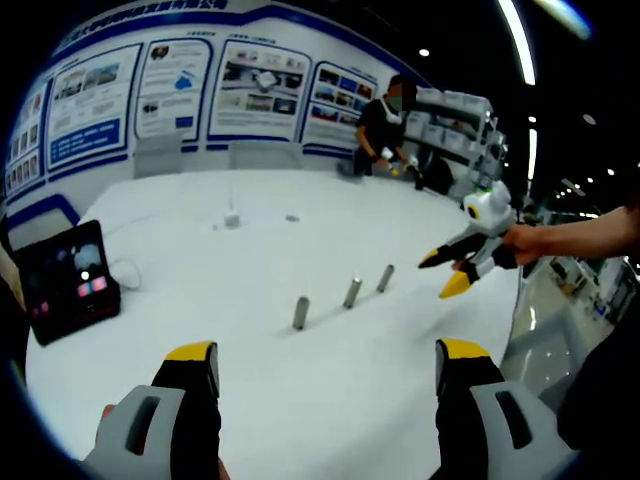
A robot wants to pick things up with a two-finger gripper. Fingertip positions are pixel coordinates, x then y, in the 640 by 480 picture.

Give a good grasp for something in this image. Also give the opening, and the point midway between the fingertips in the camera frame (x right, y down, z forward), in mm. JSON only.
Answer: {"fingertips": [[334, 289], [369, 299]], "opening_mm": 58, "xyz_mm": [44, 77, 320]}

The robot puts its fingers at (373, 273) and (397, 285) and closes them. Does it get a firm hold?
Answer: Yes

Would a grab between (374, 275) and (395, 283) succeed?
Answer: Yes

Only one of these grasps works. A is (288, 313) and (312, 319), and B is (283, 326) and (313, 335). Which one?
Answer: A

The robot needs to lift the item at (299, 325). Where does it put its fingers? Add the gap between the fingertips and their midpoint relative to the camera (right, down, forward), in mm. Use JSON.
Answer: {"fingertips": [[284, 304], [319, 324]], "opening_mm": 54, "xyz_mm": [-29, 91, 267]}

